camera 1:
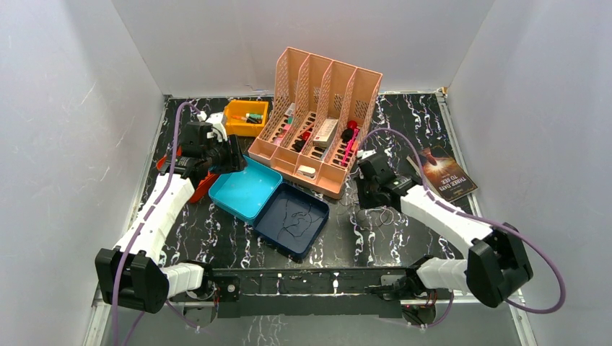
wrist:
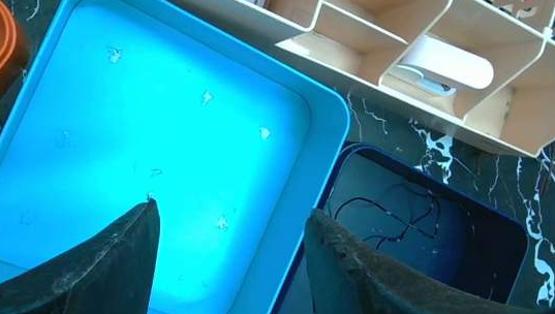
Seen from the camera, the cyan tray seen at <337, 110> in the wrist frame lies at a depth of 30 cm.
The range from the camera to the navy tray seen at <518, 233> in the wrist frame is 36 cm.
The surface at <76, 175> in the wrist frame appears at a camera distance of 28 cm.
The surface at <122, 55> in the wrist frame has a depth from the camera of 28 cm.
